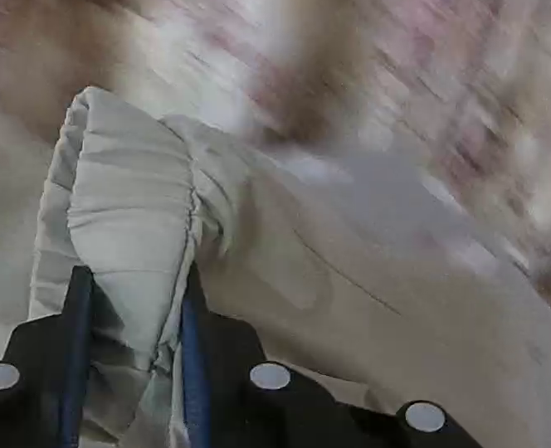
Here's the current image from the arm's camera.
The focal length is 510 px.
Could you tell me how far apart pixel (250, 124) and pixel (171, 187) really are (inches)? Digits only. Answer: 14.4
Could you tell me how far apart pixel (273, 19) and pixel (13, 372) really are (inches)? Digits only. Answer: 15.9
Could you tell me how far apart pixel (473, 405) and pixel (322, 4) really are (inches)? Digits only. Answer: 17.5
